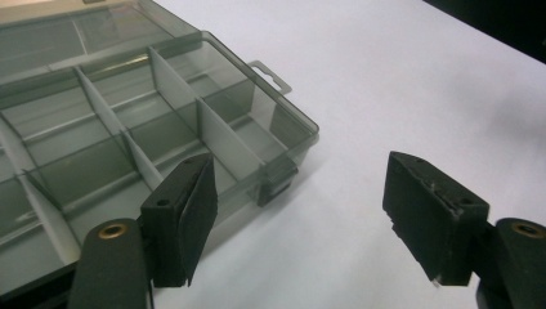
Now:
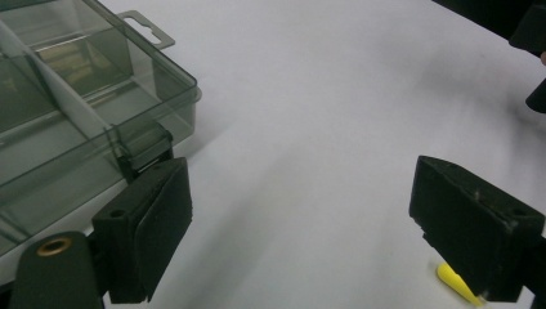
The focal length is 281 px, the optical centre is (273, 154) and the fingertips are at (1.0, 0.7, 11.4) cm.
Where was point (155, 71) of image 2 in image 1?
[276, 113]
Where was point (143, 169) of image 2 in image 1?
[275, 195]
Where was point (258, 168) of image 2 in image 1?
[353, 198]
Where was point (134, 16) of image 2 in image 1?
[258, 65]
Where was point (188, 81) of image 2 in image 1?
[311, 127]
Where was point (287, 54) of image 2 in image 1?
[370, 95]
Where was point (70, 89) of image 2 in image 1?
[230, 130]
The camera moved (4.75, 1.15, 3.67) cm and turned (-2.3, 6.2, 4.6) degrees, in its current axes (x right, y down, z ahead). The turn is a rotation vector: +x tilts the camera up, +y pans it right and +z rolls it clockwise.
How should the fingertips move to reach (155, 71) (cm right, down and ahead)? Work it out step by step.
In image 1: (276, 113)
Lens distortion: small
With the camera's turn undone = (276, 113) rotated by (2.3, -6.2, -4.6) degrees = (242, 102)
Parallax in x = 242 - 155 = 87 px
Pixels from centre = 242 - 273 = -31 px
Depth = (focal length * move right - pixels from centre * move ahead) / parallax = (281 * 4.75 - (-31) * 3.67) / 87 = (1334.75 - (-113.77)) / 87 = 1448.52 / 87 = 16.6 cm
Right of the camera = (x - centre x) * depth / focal length = (155 - 273) * 16.6 / 281 = -7.0 cm
Down from the camera = (y - centre y) * depth / focal length = (71 - 154) * 16.6 / 281 = -4.9 cm
Offset = (right, down, depth) - fingertips = (-7.0, -4.9, 16.6) - (1.0, 0.7, 11.4) = (-8.0, -5.6, 5.2) cm
Between the fingers? no
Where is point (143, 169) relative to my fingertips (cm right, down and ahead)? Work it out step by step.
In image 1: (275, 195)
Lens distortion: small
With the camera's turn undone = (275, 195) rotated by (2.3, -6.2, -4.6) degrees = (247, 185)
Parallax in x = 247 - 143 = 104 px
Pixels from centre = 247 - 273 = -26 px
Depth = (focal length * move right - pixels from centre * move ahead) / parallax = (281 * 4.75 - (-26) * 3.67) / 104 = (1334.75 - (-95.42)) / 104 = 1430.17 / 104 = 13.8 cm
Right of the camera = (x - centre x) * depth / focal length = (143 - 273) * 13.8 / 281 = -6.4 cm
Down from the camera = (y - centre y) * depth / focal length = (169 - 154) * 13.8 / 281 = 0.7 cm
Offset = (right, down, depth) - fingertips = (-6.4, 0.7, 13.8) - (1.0, 0.7, 11.4) = (-7.4, 0.0, 2.4) cm
Between the fingers? no
